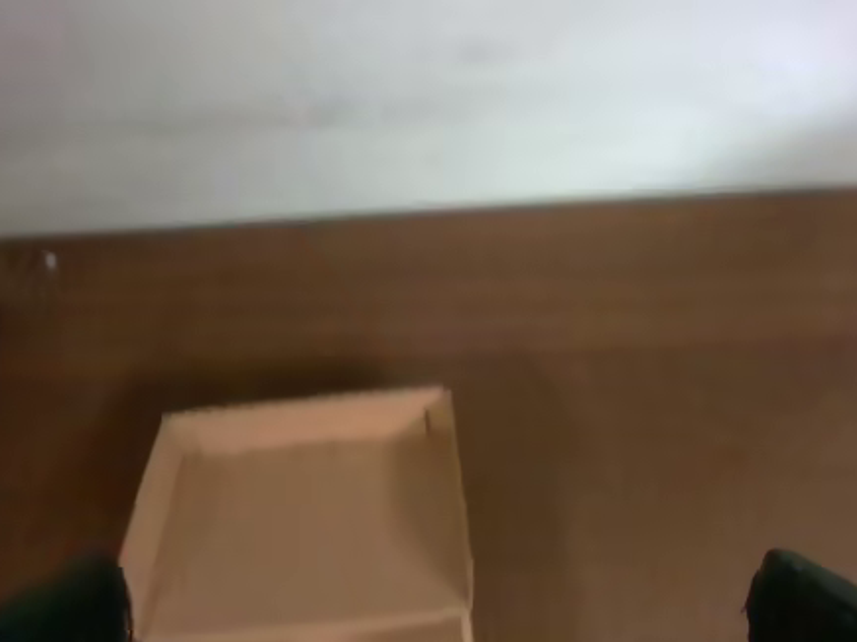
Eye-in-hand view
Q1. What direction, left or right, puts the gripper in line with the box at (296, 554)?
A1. It's left for the box at (296, 554).

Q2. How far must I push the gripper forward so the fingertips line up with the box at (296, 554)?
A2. Estimated 242 mm.

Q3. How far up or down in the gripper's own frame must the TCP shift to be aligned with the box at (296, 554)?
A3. The gripper should go 223 mm down.

